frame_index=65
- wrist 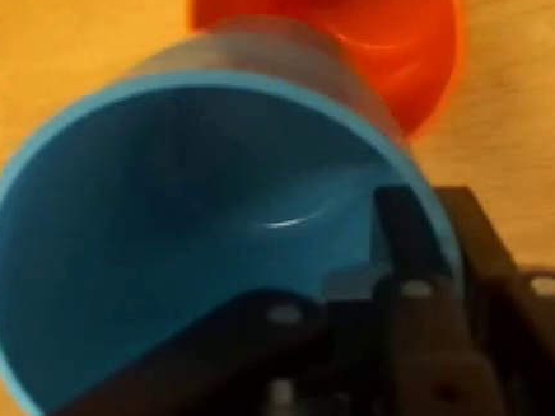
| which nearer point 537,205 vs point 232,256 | point 232,256 |
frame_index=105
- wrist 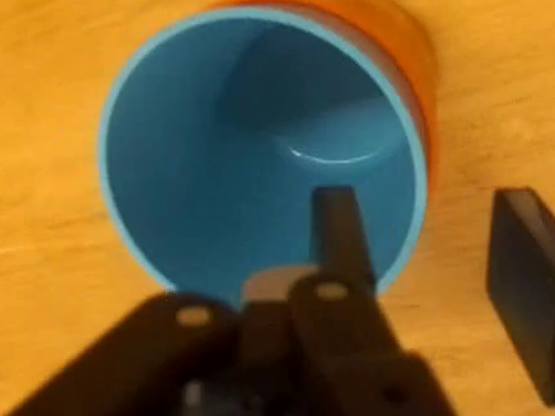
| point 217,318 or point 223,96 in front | point 217,318 |
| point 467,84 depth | 298 millimeters |
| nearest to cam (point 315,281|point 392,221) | point 315,281 |
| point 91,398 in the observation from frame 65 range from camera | 104 millimeters |
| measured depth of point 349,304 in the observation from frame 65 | 134 millimeters |
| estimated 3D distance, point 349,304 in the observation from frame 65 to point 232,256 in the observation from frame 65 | 96 millimeters |
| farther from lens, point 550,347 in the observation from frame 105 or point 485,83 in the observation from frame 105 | point 485,83 in the observation from frame 105 |
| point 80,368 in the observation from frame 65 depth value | 172 millimeters |
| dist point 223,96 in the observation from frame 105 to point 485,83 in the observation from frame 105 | 84 millimeters |
